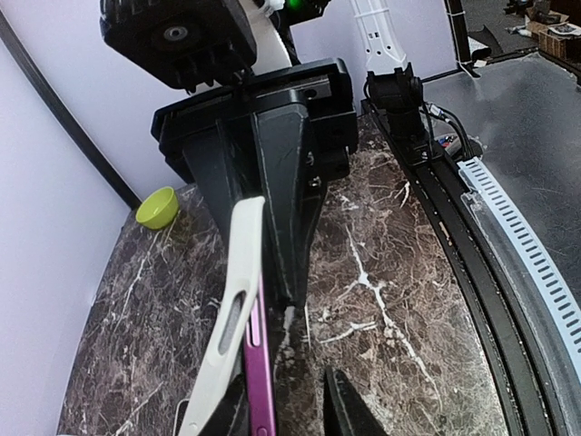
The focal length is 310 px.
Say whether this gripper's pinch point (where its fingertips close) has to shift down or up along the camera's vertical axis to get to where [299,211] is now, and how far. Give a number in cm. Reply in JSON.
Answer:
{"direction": "up", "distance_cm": 5.7}

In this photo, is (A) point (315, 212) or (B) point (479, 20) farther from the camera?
(B) point (479, 20)

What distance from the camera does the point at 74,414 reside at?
0.403m

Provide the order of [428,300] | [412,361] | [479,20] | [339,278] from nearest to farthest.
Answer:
[412,361], [428,300], [339,278], [479,20]

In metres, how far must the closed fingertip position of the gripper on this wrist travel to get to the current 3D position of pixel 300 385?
0.270

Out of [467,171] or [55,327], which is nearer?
[467,171]

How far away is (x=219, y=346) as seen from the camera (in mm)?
85

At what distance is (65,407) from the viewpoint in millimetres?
423

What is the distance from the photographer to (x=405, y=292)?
0.351 meters

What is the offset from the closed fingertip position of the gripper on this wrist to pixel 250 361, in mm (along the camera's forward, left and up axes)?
(-10, 12, 13)

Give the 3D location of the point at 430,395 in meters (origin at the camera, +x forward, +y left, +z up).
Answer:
(0.256, -0.149, -0.179)

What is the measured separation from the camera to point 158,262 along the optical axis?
61.0cm

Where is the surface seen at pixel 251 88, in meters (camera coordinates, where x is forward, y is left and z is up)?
(0.135, 0.014, 0.060)

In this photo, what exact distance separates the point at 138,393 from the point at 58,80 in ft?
2.602

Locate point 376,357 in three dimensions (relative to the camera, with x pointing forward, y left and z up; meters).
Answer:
(0.312, -0.103, -0.154)

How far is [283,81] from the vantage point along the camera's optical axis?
134 mm

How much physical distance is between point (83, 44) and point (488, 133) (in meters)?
0.922

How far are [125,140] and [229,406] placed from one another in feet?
2.866

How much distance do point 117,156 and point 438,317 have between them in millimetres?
884

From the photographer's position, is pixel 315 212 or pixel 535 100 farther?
pixel 535 100

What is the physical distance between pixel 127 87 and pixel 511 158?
84.7cm

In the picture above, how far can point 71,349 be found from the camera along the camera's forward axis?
536 millimetres

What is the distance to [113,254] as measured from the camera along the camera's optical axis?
71.7cm

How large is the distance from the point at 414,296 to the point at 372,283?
0.058 metres

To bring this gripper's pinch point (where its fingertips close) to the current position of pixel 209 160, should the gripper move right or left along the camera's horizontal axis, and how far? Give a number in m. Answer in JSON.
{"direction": "left", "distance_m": 0.034}

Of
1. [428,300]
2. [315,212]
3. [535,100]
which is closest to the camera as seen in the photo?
[315,212]

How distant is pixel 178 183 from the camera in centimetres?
89.1
